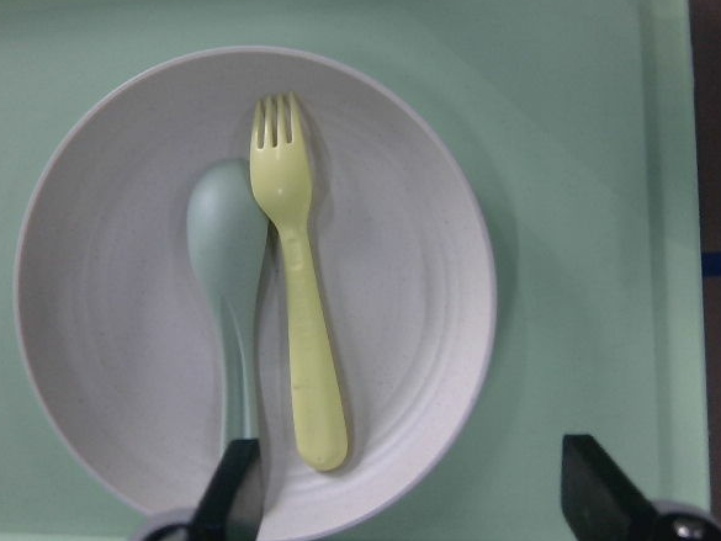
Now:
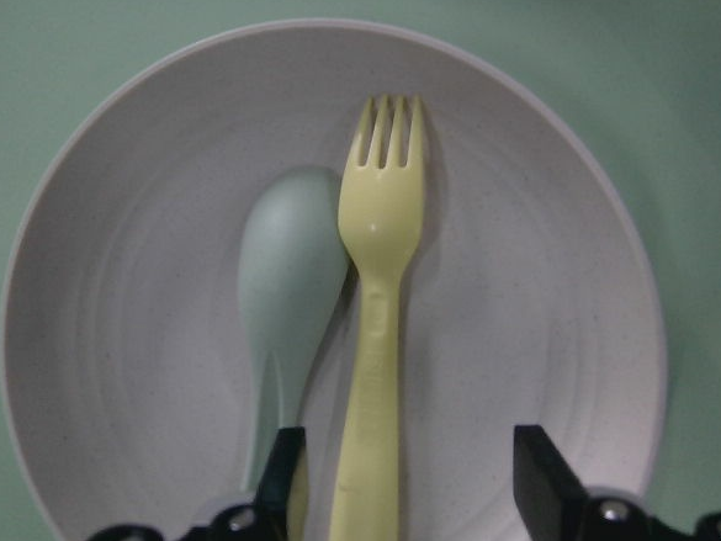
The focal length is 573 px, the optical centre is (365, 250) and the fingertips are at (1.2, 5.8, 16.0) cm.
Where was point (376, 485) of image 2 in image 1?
[320, 379]
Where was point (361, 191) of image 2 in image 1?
[265, 167]
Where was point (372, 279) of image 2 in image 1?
[286, 228]
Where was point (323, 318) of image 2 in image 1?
[257, 265]
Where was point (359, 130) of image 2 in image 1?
[255, 123]
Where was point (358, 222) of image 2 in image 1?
[267, 189]
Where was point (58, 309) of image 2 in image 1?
[57, 304]
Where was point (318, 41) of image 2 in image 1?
[213, 66]
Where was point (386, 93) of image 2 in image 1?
[269, 94]
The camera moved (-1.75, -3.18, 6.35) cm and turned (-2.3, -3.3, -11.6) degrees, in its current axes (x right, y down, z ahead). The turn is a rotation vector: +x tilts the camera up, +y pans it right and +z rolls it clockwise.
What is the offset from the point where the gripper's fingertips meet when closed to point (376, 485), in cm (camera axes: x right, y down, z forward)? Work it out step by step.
Same point in image 1: (320, 379)
Lens distortion: small
With the camera's turn undone = (320, 379) rotated by (2.3, 3.3, 11.6) degrees = (331, 347)
Shift in y = 347 - 485 = -138 px
Pixels from centre = 347 - 250 = 97 px
Depth = (focal length * move down - pixels from centre * move ahead) / shift = (573 * (-3.18) - 97 * 6.35) / (-138) = (-1822.14 - 615.95) / (-138) = -2438.09 / (-138) = 17.7 cm
Right of the camera = (x - centre x) * depth / focal length = (376 - 365) * 17.7 / 573 = 0.3 cm
Down from the camera = (y - centre y) * depth / focal length = (485 - 250) * 17.7 / 573 = 7.3 cm
From the fingertips = (right, down, depth) - fingertips = (0.3, 7.3, 17.7) - (1.2, 5.8, 16.0) = (-0.9, 1.5, 1.7) cm
If I closed now, would that point be between the fingertips? maybe
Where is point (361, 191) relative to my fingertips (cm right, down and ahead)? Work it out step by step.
Same point in image 1: (265, 167)
Lens distortion: small
With the camera's turn undone = (265, 167) rotated by (2.3, 3.3, 11.6) degrees = (319, 129)
Shift in y = 129 - 191 = -62 px
Pixels from centre = 129 - 250 = -121 px
Depth = (focal length * move down - pixels from centre * move ahead) / shift = (573 * (-3.18) - (-121) * 6.35) / (-62) = (-1822.14 - (-768.35)) / (-62) = -1053.79 / (-62) = 17.0 cm
Right of the camera = (x - centre x) * depth / focal length = (361 - 365) * 17.0 / 573 = -0.1 cm
Down from the camera = (y - centre y) * depth / focal length = (191 - 250) * 17.0 / 573 = -1.8 cm
From the fingertips = (right, down, depth) - fingertips = (-0.1, -1.8, 17.0) - (1.2, 5.8, 16.0) = (-1.3, -7.6, 1.0) cm
If I closed now, would that point be between the fingertips? no
